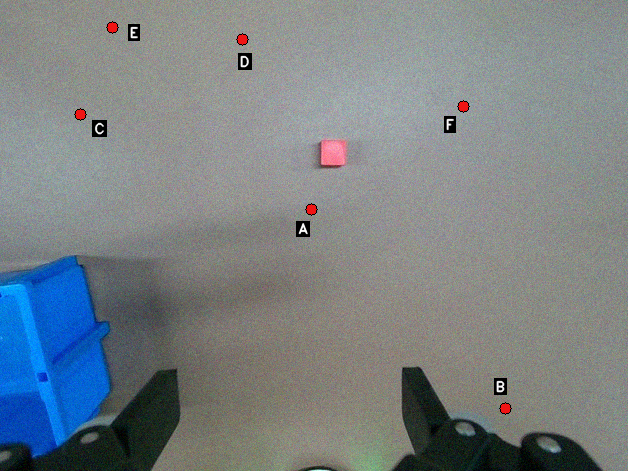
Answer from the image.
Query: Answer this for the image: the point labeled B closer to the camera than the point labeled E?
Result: no
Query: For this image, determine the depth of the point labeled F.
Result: about 22.1 in
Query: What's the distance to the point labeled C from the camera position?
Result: about 21.8 in
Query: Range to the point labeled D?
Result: about 21.2 in
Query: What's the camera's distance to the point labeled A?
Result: about 23.2 in
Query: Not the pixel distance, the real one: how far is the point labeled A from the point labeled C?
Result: about 14.5 in
